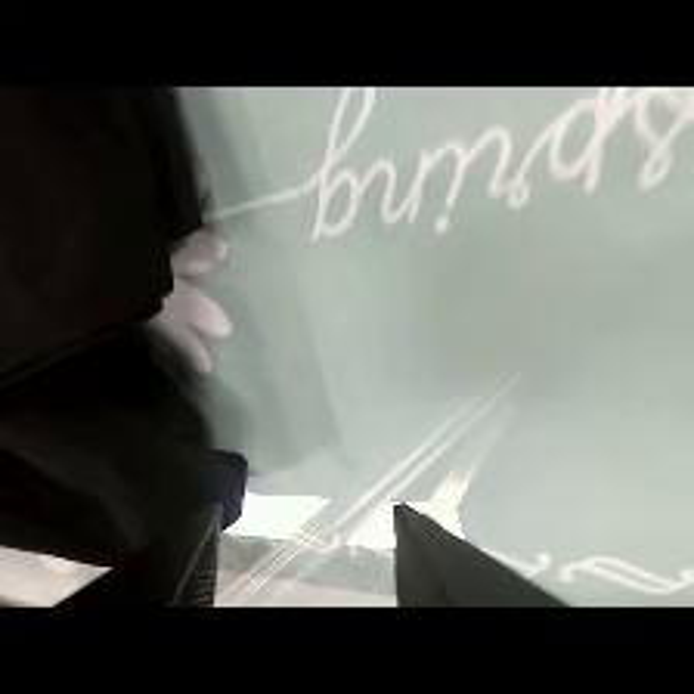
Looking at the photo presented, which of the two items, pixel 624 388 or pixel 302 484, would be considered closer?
pixel 624 388

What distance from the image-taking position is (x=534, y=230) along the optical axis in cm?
16.6

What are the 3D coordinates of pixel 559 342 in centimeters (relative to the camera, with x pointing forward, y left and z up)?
(17.3, -6.3, 1.1)

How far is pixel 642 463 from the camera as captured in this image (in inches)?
6.80

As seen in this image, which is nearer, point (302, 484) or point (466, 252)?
point (466, 252)

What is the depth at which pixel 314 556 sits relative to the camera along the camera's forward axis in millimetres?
257

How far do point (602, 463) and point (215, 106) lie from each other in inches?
5.71

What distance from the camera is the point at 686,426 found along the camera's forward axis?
0.16 meters

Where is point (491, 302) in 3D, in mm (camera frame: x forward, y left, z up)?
(180, -48, 21)

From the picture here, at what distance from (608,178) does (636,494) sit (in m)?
0.08

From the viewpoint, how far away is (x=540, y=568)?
202 millimetres

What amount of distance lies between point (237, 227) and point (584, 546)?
5.35 inches

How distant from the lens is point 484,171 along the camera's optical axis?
16.8cm

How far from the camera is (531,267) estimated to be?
17.0 cm

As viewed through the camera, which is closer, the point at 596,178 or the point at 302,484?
the point at 596,178

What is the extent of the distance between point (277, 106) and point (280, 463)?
0.383 feet

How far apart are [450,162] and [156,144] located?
9.4 cm

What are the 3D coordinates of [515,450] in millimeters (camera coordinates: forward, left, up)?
(192, -58, -18)

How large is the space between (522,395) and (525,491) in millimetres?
29

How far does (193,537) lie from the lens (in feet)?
0.55

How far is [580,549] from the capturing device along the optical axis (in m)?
0.19
